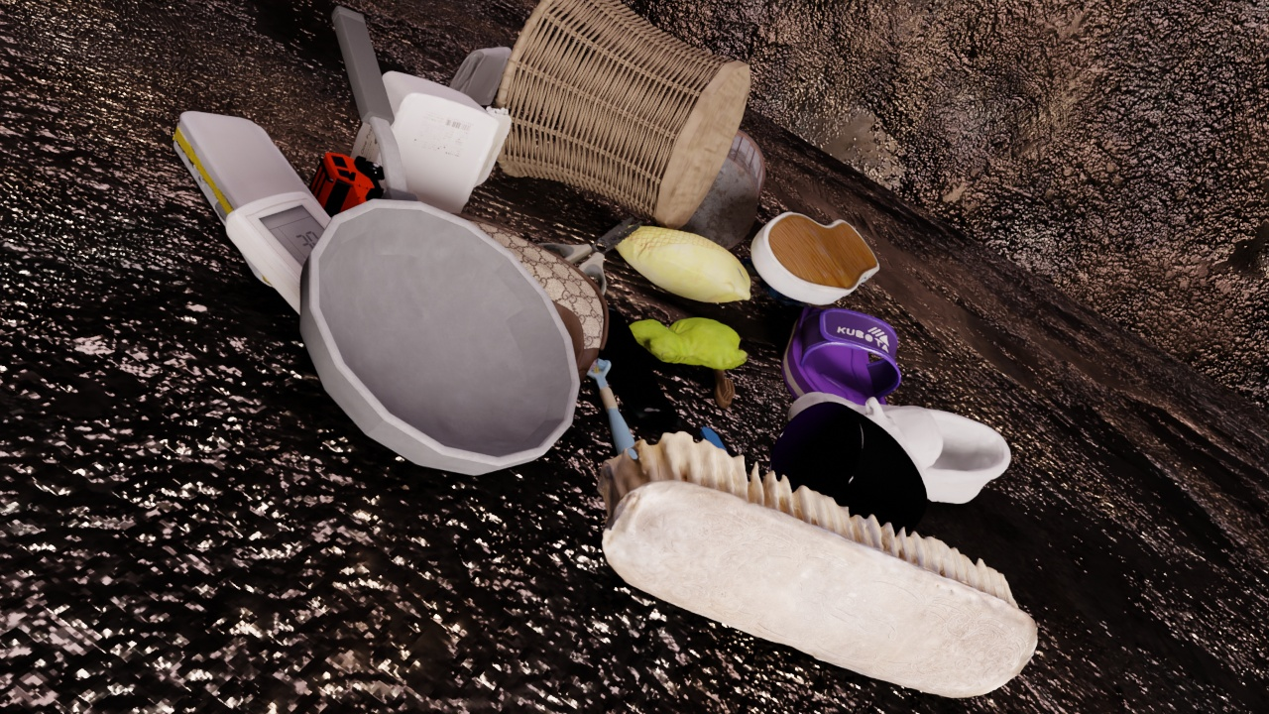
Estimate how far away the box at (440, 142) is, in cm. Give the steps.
Opposite edges: (363, 124), (487, 178)
Actual span across the line of sight ≈ 12.0 cm
Span in pixels = √((487 - 363)² + (178 - 124)²) = 135 px
Focal length ≈ 910 px
Distance = focal length × actual span / span in pixels = 910 × 12.0 / 135 = 80.9 cm
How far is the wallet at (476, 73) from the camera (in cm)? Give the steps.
Opposite edges: (508, 47), (477, 103)
Actual span across the line of sight ≈ 8.3 cm
Span in pixels = √((508 - 477)² + (103 - 47)²) = 64 px
Distance = focal length × actual span / span in pixels = 910 × 8.3 / 64 = 118.0 cm
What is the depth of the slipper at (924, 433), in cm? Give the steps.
Opposite edges: (789, 407), (1000, 476)
Actual span across the line of sight ≈ 18.7 cm
Span in pixels = √((1000 - 789)² + (476 - 407)²) = 222 px
Distance = focal length × actual span / span in pixels = 910 × 18.7 / 222 = 76.7 cm
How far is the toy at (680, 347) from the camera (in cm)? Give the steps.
Opposite edges: (633, 336), (746, 353)
Actual span across the line of sight ≈ 9.8 cm
Span in pixels = √((746 - 633)² + (353 - 336)²) = 114 px
Distance = focal length × actual span / span in pixels = 910 × 9.8 / 114 = 78.2 cm
